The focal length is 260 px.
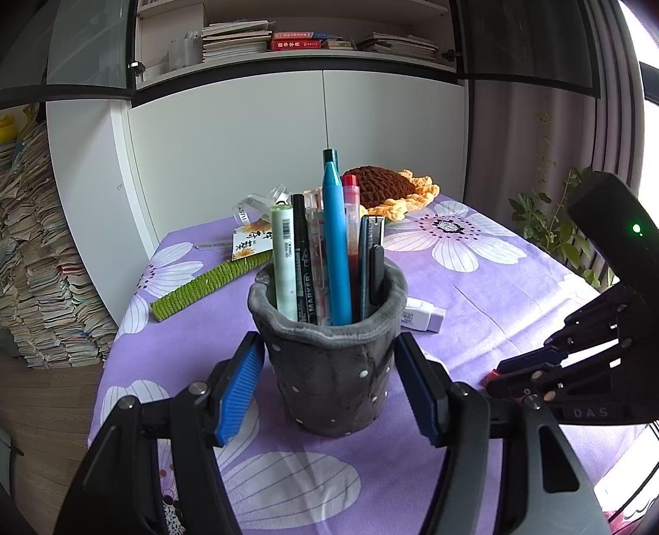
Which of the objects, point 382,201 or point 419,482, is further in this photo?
point 382,201

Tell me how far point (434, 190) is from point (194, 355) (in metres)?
0.363

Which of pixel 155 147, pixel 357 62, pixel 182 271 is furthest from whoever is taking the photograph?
pixel 357 62

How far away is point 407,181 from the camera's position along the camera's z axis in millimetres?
368

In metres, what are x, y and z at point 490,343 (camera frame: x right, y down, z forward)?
(0.139, 0.066, 0.190)

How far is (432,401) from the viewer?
0.231ft

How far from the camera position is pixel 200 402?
68mm

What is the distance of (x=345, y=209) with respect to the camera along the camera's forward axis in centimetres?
12.7

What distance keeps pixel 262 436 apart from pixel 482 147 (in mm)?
1058

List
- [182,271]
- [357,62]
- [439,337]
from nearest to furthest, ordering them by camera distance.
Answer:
[439,337] → [182,271] → [357,62]

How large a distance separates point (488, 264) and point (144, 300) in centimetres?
44.2

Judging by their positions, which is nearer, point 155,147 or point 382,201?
point 382,201

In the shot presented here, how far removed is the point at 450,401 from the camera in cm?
7.1

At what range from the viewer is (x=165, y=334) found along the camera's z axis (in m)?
0.222

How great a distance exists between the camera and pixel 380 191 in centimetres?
33.3

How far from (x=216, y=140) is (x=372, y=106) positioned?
0.439 m

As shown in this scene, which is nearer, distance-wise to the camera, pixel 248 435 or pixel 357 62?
pixel 248 435

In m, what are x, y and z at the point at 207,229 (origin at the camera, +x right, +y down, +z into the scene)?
(-0.227, -0.071, 0.445)

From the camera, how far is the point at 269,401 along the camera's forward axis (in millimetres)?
165

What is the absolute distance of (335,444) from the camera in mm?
137

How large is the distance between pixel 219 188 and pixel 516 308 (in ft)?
2.232

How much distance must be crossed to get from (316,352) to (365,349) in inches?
0.73

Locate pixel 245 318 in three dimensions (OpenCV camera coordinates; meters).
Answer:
(-0.082, 0.049, 0.242)
